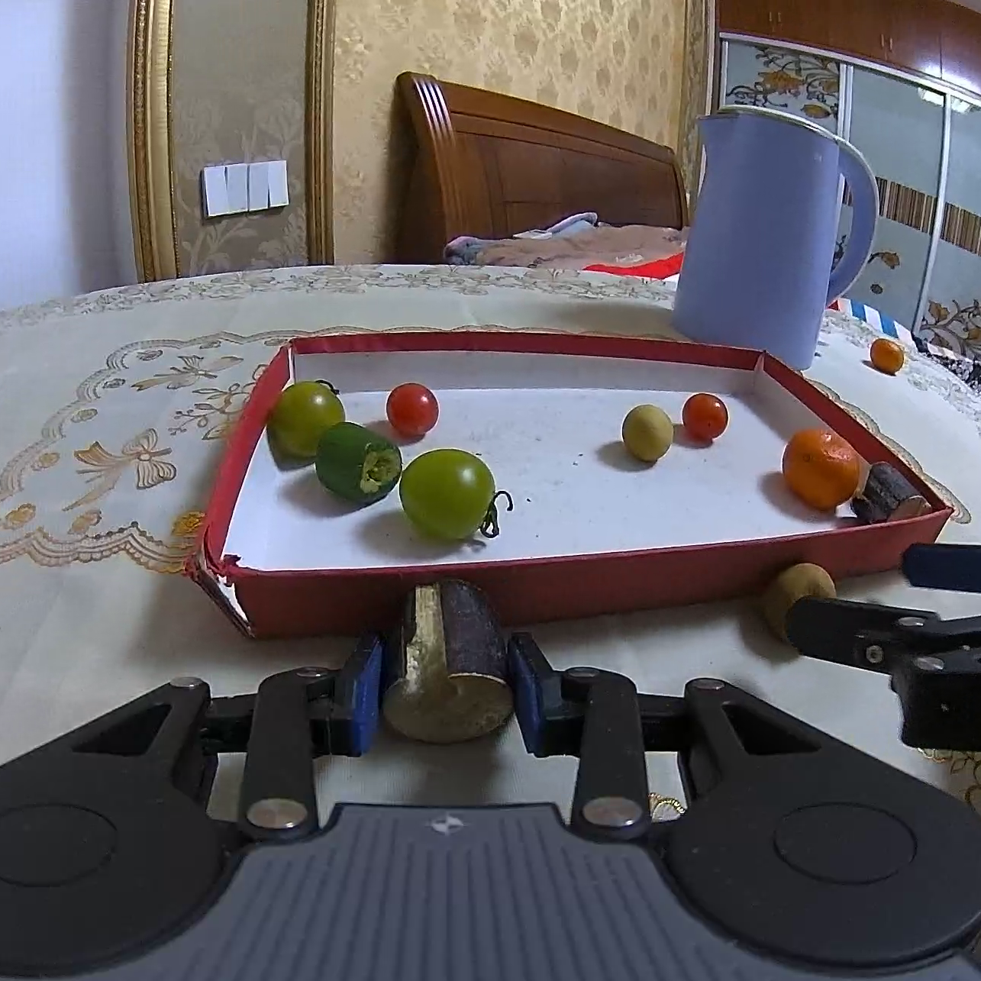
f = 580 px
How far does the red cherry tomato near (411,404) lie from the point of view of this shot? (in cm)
~27 centimetres
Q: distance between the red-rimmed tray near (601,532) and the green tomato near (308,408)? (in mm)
~136 millimetres
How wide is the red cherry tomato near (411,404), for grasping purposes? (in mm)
~25 millimetres
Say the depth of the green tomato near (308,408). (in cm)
~25 centimetres
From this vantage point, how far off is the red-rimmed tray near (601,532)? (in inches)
~9 inches
